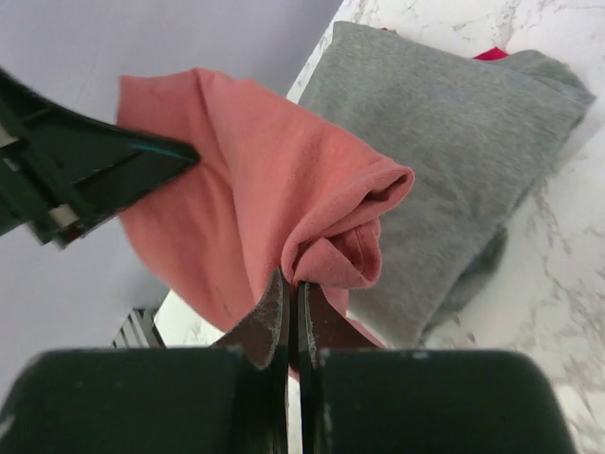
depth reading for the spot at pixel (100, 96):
16.7 inches
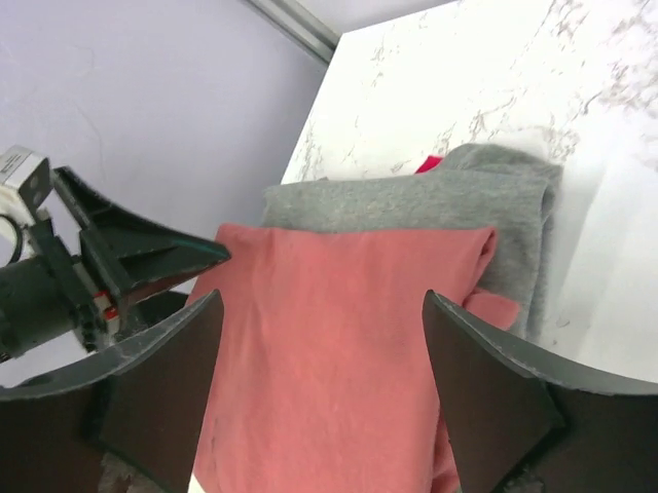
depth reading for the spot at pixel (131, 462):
3.1 inches
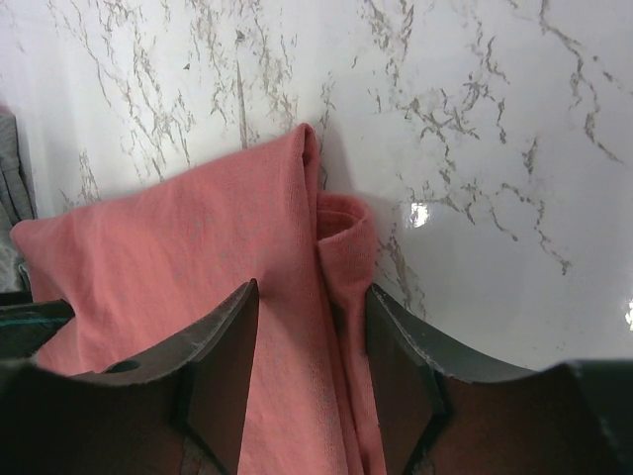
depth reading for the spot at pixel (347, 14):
5.4 inches
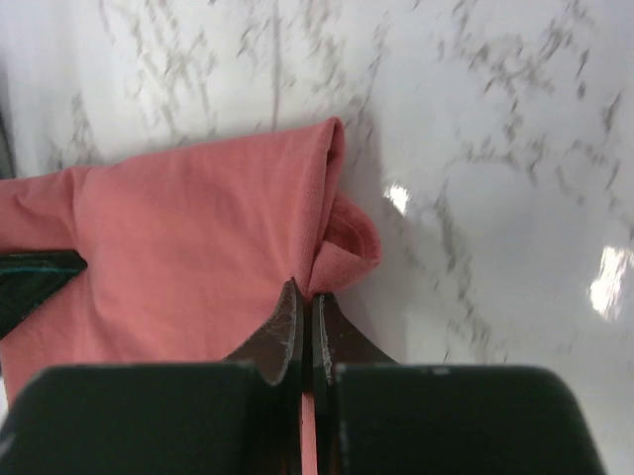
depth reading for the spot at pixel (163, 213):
7.3 inches
